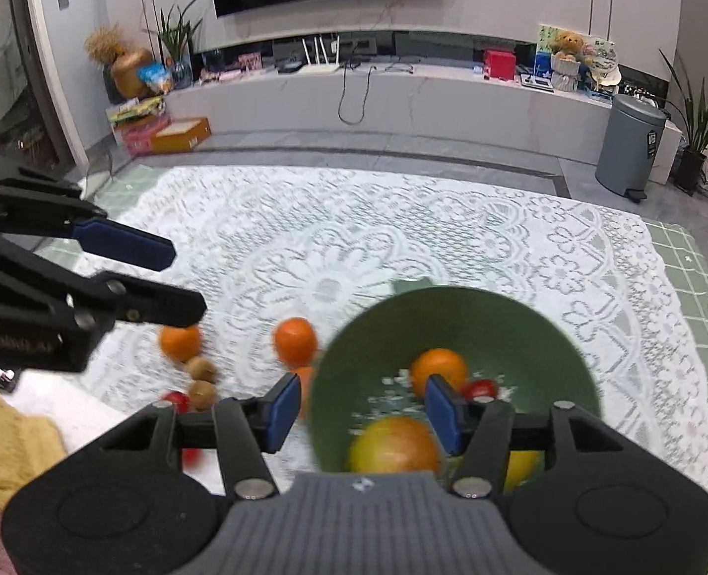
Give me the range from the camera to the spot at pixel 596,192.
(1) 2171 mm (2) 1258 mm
2

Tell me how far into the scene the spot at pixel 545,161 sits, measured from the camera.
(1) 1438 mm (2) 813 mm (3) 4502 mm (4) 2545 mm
1

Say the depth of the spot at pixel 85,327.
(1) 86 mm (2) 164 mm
1

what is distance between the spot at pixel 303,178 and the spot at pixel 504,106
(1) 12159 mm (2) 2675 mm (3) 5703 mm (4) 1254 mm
4

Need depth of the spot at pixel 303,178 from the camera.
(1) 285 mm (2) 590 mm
2

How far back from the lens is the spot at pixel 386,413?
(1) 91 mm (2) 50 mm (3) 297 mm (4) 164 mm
3

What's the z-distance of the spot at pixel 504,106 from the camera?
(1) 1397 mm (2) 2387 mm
1

